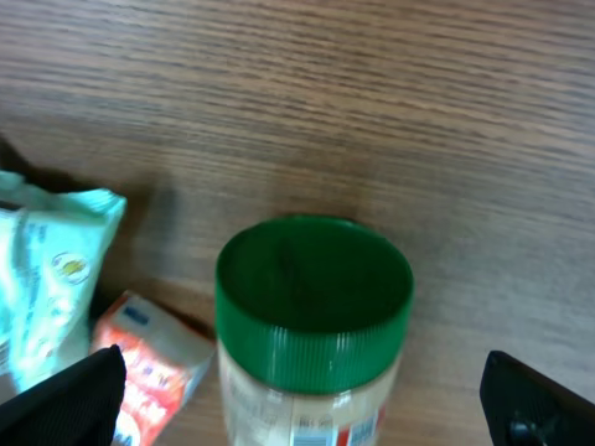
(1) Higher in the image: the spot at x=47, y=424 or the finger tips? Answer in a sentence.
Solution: In the image, the finger tips appear higher than the spot at x=47, y=424.
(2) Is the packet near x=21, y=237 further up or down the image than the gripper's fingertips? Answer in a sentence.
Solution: In the image, the packet near x=21, y=237 appears further up.
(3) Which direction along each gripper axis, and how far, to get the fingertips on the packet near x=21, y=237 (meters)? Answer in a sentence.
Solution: In the tool frame, the packet near x=21, y=237 is offset from the fingertips by 0.096 m to the left, 0.010 m up and 0.049 m forward.
